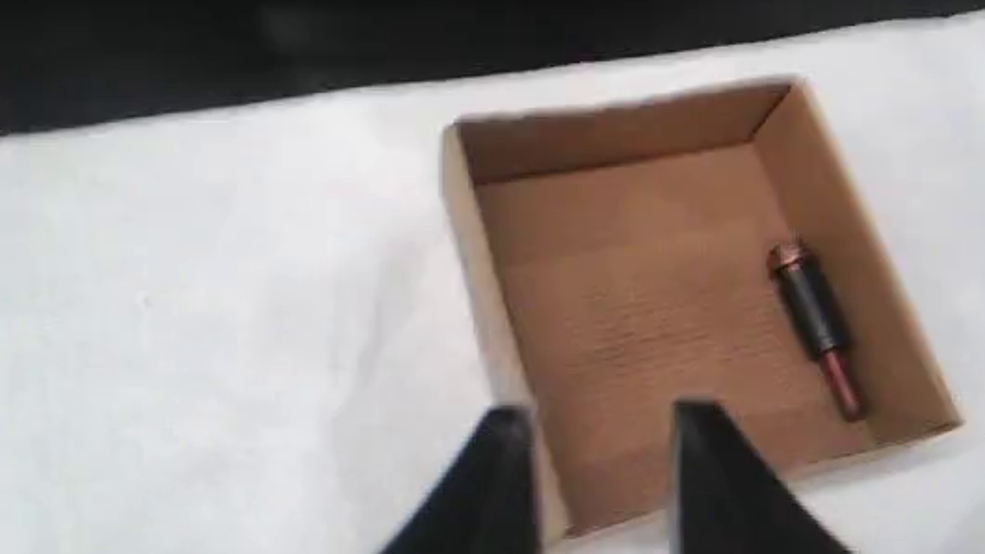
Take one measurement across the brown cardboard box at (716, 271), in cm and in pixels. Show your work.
Physical size: about 14.6 cm
Opposite edges: (479, 338), (873, 228)
Size in the image = sqrt((873 - 479)^2 + (338 - 228)^2) = 409 px
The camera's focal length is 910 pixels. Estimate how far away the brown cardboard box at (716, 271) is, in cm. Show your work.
Depth = focal length * physical size / size in the image = 910 * 14.6 / 409 = 32.5 cm
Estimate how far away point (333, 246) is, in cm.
32.9
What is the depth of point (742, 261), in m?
0.35
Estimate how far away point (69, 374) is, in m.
0.30
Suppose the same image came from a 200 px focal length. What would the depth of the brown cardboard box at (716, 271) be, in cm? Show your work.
Depth = focal length * physical size / size in the image = 200 * 14.6 / 409 = 7.1 cm
